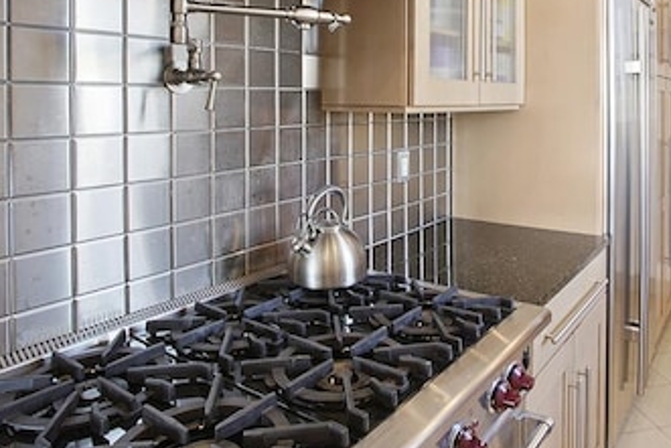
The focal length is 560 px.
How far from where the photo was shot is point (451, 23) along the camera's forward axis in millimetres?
1532

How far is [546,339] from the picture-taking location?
136cm

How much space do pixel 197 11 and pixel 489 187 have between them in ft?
4.36

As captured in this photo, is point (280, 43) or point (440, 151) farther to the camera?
point (440, 151)

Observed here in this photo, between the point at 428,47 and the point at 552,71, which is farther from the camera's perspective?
the point at 552,71

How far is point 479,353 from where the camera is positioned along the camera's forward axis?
41.9 inches

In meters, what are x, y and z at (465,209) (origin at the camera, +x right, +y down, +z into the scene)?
(0.53, -0.06, 2.21)

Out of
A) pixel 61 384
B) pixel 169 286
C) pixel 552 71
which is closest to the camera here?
pixel 61 384

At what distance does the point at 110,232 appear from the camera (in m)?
1.22

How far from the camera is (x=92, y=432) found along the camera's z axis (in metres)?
0.89

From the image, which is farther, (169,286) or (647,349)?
(647,349)

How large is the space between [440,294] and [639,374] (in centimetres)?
153

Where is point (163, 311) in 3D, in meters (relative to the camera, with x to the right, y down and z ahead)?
(-0.35, 0.17, 1.30)

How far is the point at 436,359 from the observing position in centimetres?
104

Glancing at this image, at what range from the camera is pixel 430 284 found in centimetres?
147

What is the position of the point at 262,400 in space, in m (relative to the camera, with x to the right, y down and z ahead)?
(-0.10, 0.25, 0.90)

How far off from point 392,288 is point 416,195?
669mm

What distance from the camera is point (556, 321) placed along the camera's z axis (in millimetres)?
1432

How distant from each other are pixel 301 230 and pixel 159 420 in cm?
61

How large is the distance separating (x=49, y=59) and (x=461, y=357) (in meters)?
0.92

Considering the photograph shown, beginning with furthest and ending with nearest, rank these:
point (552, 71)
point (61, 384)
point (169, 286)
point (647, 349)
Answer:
point (647, 349)
point (552, 71)
point (169, 286)
point (61, 384)

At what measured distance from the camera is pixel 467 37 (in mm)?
1590

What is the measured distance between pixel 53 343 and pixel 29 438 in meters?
0.28
